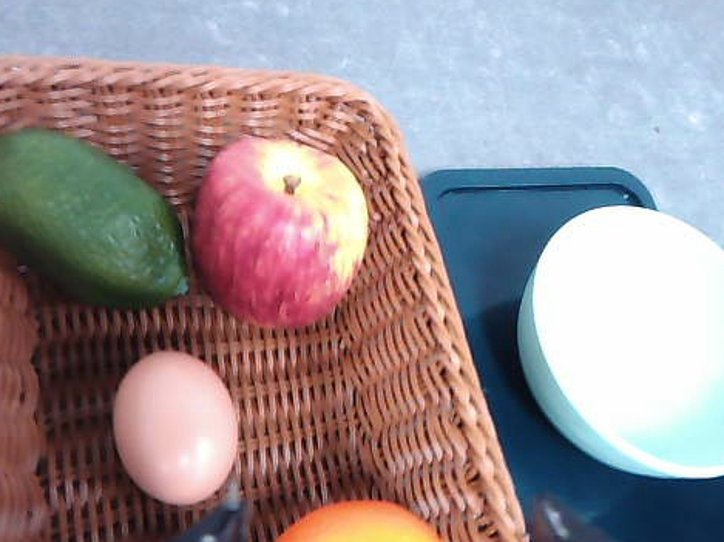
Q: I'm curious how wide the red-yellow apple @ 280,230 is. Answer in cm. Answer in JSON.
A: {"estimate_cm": 6.7}
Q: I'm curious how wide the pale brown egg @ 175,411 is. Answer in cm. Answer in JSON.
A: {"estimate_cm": 4.3}
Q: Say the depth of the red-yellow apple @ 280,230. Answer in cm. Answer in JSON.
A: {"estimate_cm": 26.3}
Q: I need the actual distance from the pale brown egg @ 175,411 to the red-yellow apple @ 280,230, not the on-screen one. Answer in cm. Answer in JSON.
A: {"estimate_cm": 7.7}
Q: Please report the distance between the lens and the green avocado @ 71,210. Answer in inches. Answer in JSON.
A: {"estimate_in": 10.1}
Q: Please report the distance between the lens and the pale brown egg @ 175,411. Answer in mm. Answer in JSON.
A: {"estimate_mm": 254}
